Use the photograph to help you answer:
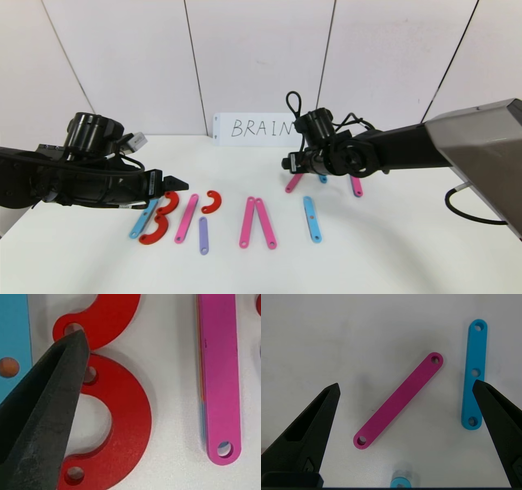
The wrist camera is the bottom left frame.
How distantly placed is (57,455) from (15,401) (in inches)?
0.68

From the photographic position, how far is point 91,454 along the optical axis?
0.205 metres

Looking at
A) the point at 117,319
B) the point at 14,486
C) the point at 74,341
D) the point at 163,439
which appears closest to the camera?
the point at 14,486

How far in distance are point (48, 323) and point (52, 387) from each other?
104 millimetres

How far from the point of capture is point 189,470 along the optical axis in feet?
0.723

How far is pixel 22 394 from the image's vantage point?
0.098 meters

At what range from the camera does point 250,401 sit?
0.722 ft

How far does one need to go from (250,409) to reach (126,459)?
7.7 centimetres

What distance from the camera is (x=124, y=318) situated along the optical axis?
0.193 m

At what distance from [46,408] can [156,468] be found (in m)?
0.134

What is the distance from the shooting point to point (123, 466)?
0.675ft

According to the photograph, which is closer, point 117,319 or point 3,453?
point 3,453

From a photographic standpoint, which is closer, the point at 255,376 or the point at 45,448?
the point at 45,448

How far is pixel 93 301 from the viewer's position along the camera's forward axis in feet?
0.624

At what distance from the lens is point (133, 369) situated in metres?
0.206

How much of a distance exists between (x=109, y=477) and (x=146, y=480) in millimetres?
23

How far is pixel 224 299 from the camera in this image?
0.199 m

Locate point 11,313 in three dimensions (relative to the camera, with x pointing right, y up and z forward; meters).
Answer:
(-0.051, 0.035, 0.181)

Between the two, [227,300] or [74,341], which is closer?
[74,341]

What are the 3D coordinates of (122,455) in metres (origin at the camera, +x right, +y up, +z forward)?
(-0.003, -0.032, 0.205)

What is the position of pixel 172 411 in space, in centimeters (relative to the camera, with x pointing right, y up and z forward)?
(2.4, -1.1, 21.3)

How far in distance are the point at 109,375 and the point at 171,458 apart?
0.060 metres

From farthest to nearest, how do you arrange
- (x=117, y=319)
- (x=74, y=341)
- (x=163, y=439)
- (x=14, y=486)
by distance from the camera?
1. (x=163, y=439)
2. (x=117, y=319)
3. (x=74, y=341)
4. (x=14, y=486)
